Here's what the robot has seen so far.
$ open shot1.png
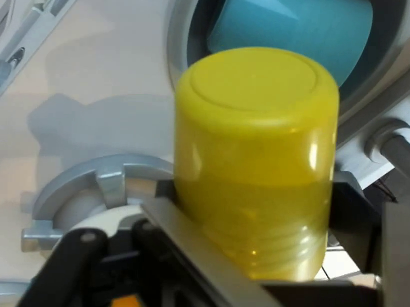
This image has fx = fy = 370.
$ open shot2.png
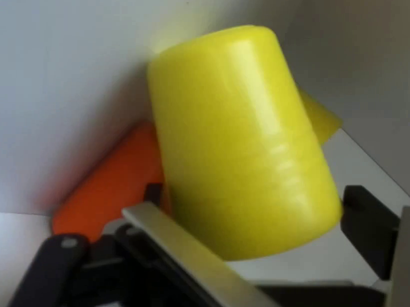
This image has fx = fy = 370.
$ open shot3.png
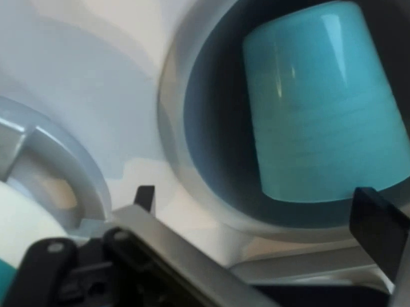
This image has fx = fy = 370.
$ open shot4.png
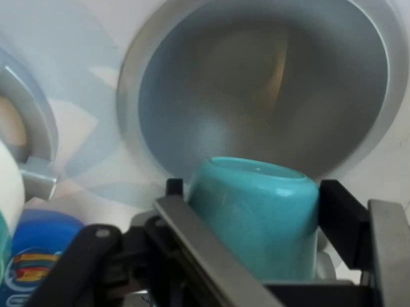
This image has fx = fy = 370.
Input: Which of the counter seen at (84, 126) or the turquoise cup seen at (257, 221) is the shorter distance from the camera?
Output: The turquoise cup sits closer.
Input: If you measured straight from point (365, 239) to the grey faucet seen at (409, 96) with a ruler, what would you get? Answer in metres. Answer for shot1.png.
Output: That's roughly 0.171 m.
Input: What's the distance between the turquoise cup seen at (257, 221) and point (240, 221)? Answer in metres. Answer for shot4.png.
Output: About 0.006 m, straight-line.
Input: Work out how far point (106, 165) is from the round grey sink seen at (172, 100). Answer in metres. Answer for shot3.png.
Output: Looks like 0.048 m.
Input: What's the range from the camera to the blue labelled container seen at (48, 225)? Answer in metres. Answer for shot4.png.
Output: The blue labelled container seen at (48, 225) sits about 0.229 m away.
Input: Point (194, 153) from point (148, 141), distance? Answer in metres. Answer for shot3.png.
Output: 0.022 m
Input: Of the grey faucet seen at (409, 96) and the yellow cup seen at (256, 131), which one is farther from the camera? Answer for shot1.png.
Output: The grey faucet is the farther one.
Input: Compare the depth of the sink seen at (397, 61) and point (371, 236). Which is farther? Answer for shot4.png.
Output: The sink seen at (397, 61) is further.
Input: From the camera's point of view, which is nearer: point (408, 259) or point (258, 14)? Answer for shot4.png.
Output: Point (408, 259) is in front.
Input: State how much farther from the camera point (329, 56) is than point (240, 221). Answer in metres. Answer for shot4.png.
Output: 0.056 m farther.
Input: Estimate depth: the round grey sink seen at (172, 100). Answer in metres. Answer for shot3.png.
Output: Roughly 0.159 m.
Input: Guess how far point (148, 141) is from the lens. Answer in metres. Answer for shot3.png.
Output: About 0.171 m.
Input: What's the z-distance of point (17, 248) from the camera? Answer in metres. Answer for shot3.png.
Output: Roughly 0.129 m.
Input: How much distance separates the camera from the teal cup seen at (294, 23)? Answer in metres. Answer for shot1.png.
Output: I'd estimate 0.213 m.
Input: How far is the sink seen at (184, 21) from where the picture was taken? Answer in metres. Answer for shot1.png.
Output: The camera is 0.194 m from the sink seen at (184, 21).
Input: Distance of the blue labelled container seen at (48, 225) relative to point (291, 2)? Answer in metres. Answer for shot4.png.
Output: About 0.191 m.
